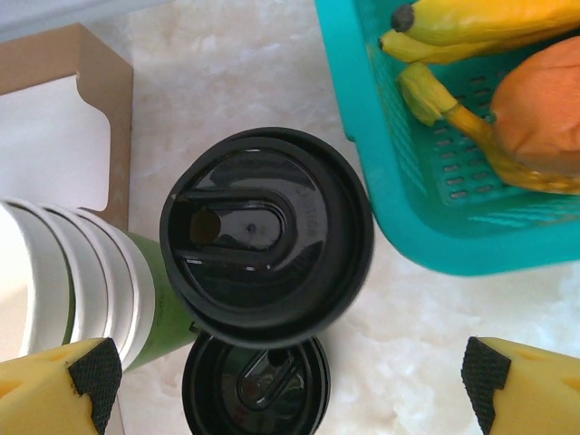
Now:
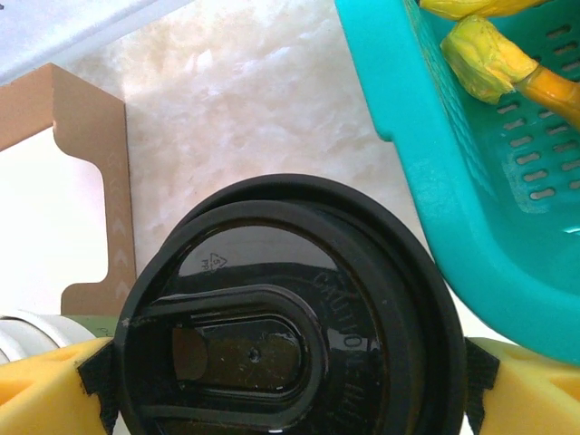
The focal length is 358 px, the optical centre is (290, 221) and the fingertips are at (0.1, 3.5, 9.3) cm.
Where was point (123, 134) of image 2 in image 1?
[130, 94]
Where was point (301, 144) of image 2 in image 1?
[281, 122]
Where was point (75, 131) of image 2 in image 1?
[93, 84]
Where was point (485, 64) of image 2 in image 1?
[423, 97]
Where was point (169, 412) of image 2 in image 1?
[191, 255]
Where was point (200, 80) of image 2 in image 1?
[203, 59]
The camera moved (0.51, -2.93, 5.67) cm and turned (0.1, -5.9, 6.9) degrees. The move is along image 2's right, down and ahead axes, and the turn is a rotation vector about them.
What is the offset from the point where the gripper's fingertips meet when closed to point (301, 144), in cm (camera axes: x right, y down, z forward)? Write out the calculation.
Same point in image 1: (281, 122)
Lens distortion: small
Without the rotation = (281, 122) rotated by (-0.1, 5.9, -6.9) degrees = (306, 122)
Disparity in y = 122 - 144 = -22 px
Pixels from centre = 122 - 221 = -99 px
Depth = (focal length * move down - pixels from centre * move ahead) / disparity = (358 * (-2.93) - (-99) * 5.67) / (-22) = (-1048.94 - (-561.33)) / (-22) = -487.61 / (-22) = 22.2 cm
Right of the camera = (x - centre x) * depth / focal length = (301 - 290) * 22.2 / 358 = 0.7 cm
Down from the camera = (y - centre y) * depth / focal length = (144 - 221) * 22.2 / 358 = -4.8 cm
From the fingertips = (right, down, depth) - fingertips = (0.7, -4.8, 22.2) - (0.1, 3.5, 9.3) = (0.6, -8.3, 12.9) cm
Between the fingers? no
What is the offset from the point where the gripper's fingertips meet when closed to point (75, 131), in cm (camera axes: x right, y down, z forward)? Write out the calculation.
Same point in image 1: (93, 84)
Lens distortion: small
Without the rotation = (93, 84) rotated by (-0.1, 5.9, -6.9) degrees = (125, 113)
Disparity in x = 125 - 75 = 50 px
Pixels from centre = 125 - 290 = -165 px
Depth = (focal length * move right - pixels from centre * move ahead) / disparity = (358 * 0.51 - (-165) * 5.67) / 50 = (182.58 - (-935.55)) / 50 = 1118.13 / 50 = 22.4 cm
Right of the camera: about -13.6 cm
Down from the camera: about -5.7 cm
From the fingertips = (right, down, depth) - fingertips = (-13.6, -5.7, 22.4) - (0.1, 3.5, 9.3) = (-13.7, -9.2, 13.1) cm
Between the fingers? no
